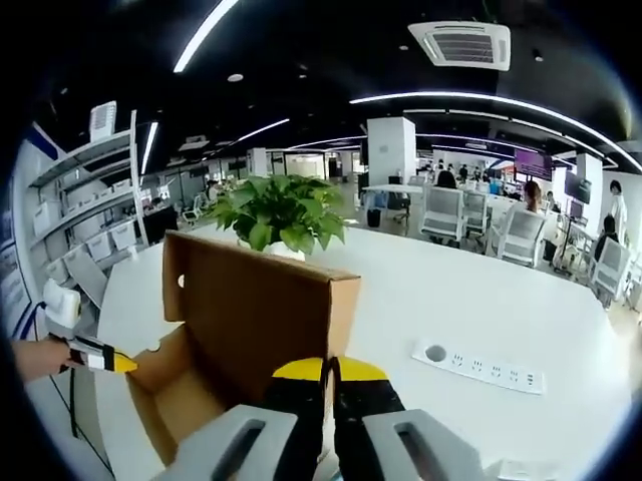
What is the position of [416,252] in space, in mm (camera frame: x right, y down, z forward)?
(329, -28, 760)

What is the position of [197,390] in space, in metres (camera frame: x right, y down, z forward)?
(-0.226, 0.223, 0.256)

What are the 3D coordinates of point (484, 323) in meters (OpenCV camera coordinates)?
(0.347, 0.145, 0.372)

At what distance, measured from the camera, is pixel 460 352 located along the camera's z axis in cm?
31.6

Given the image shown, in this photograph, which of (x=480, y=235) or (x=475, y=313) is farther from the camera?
(x=480, y=235)

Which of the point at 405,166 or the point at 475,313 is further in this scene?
the point at 405,166

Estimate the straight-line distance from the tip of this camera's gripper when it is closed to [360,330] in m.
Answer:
0.298

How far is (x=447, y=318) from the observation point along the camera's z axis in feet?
1.346

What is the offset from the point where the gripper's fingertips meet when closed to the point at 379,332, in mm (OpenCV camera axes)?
(87, 91, 271)

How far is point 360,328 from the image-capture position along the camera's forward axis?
41.4cm

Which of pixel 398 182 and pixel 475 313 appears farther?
pixel 398 182

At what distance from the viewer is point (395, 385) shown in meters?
0.280

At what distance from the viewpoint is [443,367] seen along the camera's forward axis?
29.4cm

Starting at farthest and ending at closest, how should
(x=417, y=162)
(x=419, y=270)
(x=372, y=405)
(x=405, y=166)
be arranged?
(x=417, y=162)
(x=405, y=166)
(x=419, y=270)
(x=372, y=405)

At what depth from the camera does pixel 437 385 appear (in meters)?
0.264

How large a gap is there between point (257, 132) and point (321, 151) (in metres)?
1.983

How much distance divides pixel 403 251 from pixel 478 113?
5.128 metres

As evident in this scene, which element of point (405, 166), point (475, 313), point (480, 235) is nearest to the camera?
point (475, 313)

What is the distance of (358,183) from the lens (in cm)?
559.1

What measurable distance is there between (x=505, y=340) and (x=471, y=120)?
20.590 feet

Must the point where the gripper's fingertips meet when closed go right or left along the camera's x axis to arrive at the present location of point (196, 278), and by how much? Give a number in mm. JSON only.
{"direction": "left", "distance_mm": 193}

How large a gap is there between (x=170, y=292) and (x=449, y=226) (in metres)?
2.402

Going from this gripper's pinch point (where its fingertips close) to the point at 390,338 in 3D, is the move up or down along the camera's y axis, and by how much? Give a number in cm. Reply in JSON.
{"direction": "down", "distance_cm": 9.8}

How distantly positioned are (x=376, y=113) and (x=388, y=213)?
2.815 m

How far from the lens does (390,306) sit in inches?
18.63

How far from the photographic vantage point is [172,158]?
14.771ft

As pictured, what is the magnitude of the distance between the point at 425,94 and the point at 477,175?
340.2cm
